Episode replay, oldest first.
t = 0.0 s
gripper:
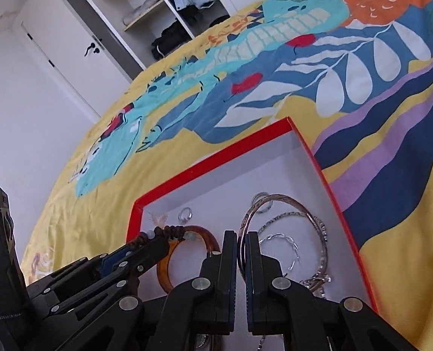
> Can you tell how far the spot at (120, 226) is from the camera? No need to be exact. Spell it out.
Three hundred forty-three millimetres
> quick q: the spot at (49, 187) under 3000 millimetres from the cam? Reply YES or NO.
YES
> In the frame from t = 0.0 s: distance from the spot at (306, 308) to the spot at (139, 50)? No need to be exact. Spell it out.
One thousand six hundred ninety-seven millimetres
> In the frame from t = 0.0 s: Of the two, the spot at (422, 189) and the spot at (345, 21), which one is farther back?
The spot at (345, 21)
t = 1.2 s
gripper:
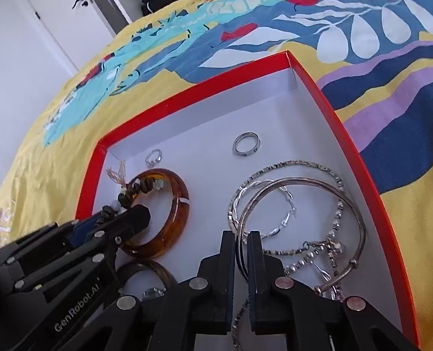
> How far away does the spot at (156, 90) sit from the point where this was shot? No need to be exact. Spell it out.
Two hundred ninety-seven millimetres
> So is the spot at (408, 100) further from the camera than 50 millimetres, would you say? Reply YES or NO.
YES
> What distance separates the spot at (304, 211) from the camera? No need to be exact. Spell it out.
One hundred twenty-six millimetres
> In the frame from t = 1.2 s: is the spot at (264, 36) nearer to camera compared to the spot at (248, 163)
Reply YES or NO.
NO
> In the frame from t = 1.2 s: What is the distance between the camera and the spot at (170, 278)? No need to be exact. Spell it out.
One hundred thirty-six millimetres
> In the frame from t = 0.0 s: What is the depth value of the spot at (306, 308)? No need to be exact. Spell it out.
Sixty-one millimetres
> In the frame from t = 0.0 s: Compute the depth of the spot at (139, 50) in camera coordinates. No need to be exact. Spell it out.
One thousand three hundred eighty millimetres
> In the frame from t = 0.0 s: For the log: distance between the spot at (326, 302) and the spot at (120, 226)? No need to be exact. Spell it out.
Three hundred thirty-nine millimetres
